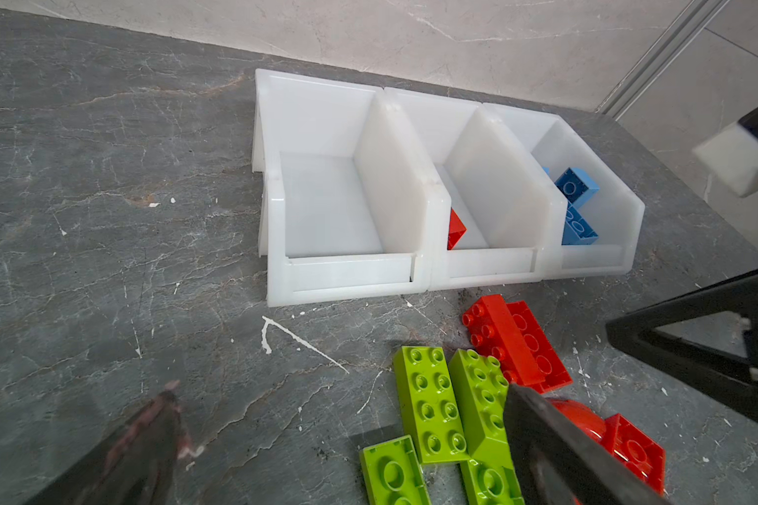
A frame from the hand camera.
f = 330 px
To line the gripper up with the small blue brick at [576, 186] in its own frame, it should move 25.0 cm right and 3.6 cm down.
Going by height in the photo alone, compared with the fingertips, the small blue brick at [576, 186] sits higher.
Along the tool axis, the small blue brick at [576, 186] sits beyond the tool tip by 27.1 cm.
